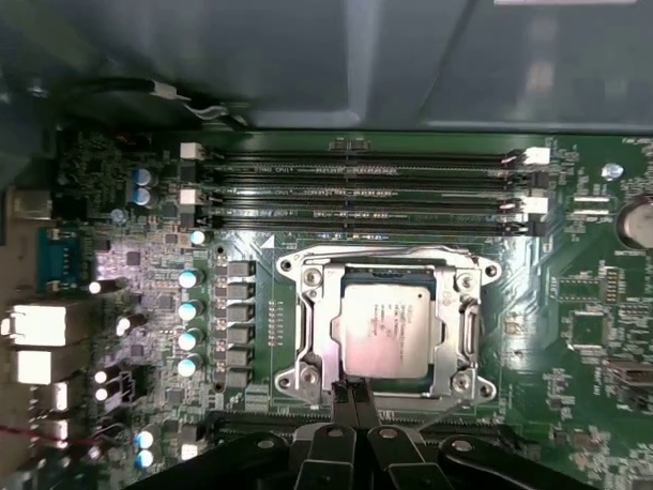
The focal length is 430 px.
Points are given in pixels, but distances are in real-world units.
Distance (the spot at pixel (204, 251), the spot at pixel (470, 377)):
13.6 cm
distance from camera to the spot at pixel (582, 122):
18.1 cm
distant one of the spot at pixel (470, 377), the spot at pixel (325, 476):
the spot at pixel (470, 377)
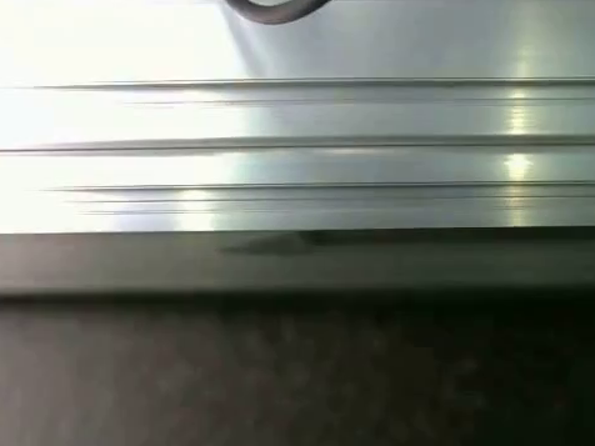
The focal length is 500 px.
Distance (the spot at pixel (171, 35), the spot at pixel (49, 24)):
4.9 cm
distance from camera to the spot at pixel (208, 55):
20.3 cm
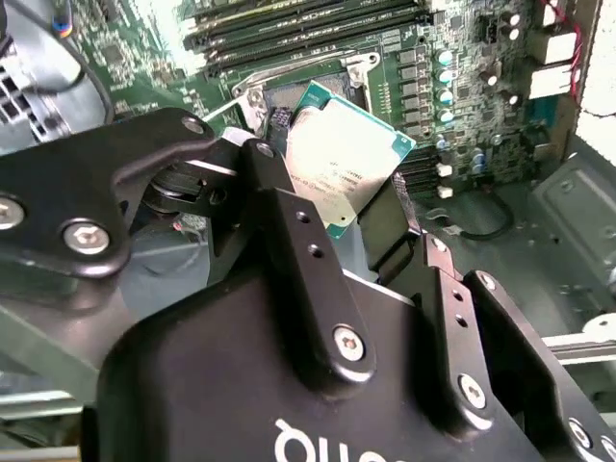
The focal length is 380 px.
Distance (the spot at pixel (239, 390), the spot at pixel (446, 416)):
3.9 cm
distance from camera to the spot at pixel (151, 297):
30.5 cm
